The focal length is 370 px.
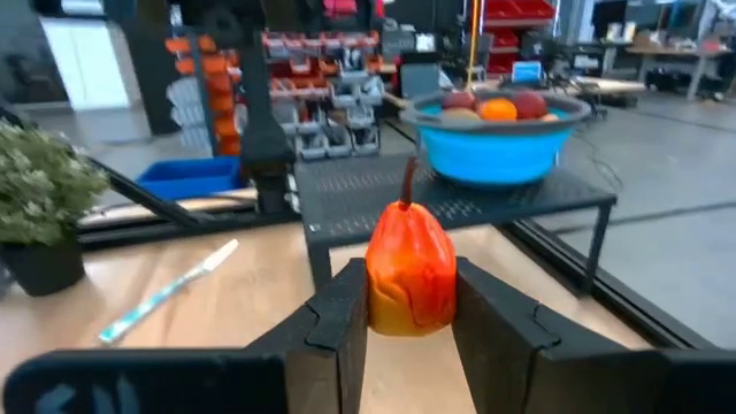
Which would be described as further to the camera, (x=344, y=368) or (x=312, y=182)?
(x=312, y=182)

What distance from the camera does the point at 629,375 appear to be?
39 millimetres

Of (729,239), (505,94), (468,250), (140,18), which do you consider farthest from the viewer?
(729,239)

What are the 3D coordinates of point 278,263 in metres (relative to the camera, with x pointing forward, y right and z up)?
(0.534, -0.131, -0.080)

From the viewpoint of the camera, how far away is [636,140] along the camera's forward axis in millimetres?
3857

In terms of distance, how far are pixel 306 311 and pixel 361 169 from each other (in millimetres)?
416

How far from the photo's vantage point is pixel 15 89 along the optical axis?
4.028m

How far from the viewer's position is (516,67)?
100.22 inches

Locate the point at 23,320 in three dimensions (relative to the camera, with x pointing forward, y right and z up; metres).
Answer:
(0.441, -0.416, -0.134)

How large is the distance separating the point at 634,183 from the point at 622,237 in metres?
0.995

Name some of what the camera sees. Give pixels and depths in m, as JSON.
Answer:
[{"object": "red-orange fruit", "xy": [409, 274], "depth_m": 0.092}, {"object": "black rack", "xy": [461, 198], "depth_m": 0.390}]

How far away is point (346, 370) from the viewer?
65 millimetres

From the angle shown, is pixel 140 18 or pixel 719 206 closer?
pixel 140 18

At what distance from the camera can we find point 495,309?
71 mm

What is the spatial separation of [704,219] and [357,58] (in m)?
2.400

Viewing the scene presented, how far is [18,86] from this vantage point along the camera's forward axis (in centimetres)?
403.2

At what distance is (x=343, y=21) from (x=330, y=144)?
2.146 metres

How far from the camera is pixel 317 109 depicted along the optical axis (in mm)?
2254
